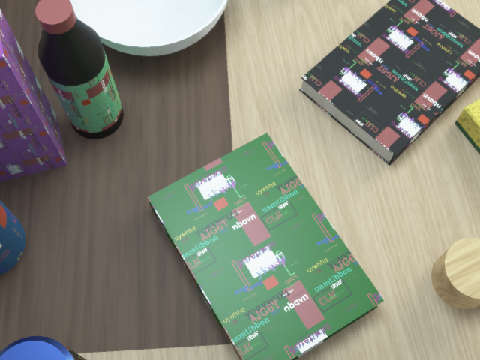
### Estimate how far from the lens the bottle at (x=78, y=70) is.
54.3 centimetres

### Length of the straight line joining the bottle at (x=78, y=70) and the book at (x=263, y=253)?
23.4 centimetres

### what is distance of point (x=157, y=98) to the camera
67.5 centimetres

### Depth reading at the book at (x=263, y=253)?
57.7 centimetres

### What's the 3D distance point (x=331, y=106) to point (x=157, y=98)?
18.8 centimetres

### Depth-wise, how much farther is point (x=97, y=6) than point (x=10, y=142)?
13.1 centimetres

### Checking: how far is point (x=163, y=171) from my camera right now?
64.0 centimetres

